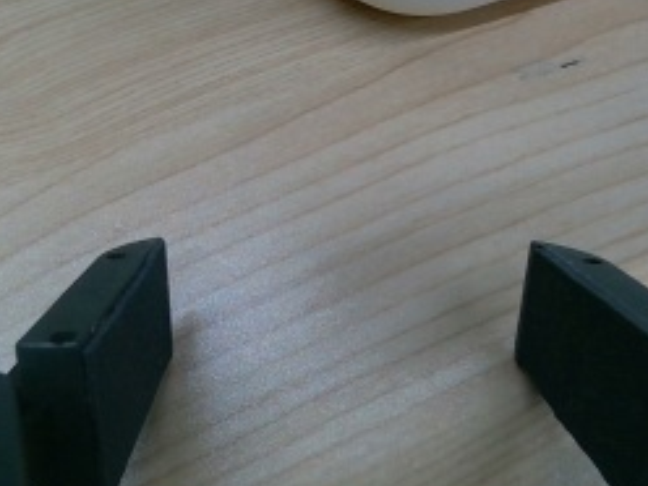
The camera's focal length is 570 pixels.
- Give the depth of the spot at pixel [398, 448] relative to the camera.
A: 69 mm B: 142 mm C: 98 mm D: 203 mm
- C
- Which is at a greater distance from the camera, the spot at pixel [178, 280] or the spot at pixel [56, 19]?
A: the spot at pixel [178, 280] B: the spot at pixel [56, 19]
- B
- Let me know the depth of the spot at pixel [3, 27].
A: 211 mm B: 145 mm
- B
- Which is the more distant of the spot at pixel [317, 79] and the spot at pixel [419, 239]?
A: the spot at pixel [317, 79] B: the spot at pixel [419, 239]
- A
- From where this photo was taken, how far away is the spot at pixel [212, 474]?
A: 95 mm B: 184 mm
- A
